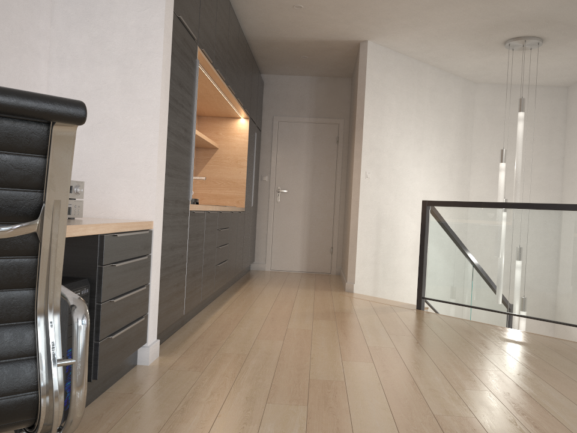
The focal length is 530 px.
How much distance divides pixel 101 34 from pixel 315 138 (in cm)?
471

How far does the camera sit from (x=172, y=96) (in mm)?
2998

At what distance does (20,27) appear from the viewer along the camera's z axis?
2.53 meters

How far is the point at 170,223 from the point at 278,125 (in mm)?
4492

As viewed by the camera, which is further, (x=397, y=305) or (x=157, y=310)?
(x=397, y=305)

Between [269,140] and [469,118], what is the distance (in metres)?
2.72

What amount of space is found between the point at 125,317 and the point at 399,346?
180cm

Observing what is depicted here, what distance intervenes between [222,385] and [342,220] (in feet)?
16.2

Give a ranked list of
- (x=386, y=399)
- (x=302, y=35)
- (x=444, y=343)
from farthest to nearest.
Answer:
(x=302, y=35) → (x=444, y=343) → (x=386, y=399)

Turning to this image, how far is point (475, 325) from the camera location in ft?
13.9

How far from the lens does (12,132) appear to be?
805 mm

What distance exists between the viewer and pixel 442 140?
669 cm

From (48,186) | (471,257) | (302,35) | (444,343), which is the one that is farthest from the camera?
(302,35)

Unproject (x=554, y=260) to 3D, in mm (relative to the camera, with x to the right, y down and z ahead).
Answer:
(2010, 331, 3995)

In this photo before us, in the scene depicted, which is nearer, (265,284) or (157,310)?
(157,310)

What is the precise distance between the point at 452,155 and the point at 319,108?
6.18ft

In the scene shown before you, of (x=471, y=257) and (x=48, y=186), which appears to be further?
(x=471, y=257)

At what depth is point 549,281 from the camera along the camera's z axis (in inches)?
158

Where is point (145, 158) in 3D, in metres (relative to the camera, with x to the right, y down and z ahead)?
(-0.75, -0.30, 2.78)

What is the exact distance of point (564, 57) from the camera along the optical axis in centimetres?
585

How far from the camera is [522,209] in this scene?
4.19 meters

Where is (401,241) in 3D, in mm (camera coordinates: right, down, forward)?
(1329, 295, 6216)

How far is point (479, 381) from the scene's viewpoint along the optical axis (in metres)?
2.78
